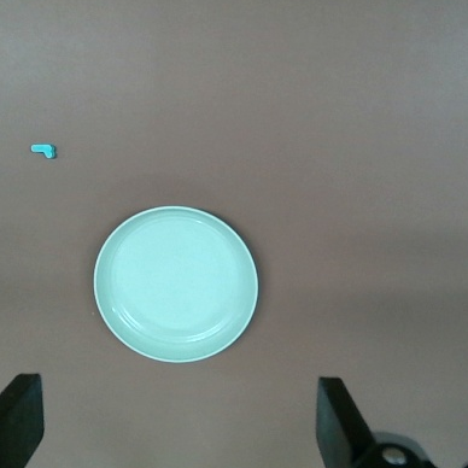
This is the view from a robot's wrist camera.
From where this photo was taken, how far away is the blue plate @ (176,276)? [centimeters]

The blue plate @ (176,276) sits about 58.0 centimetres away.

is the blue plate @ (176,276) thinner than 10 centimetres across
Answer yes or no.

no

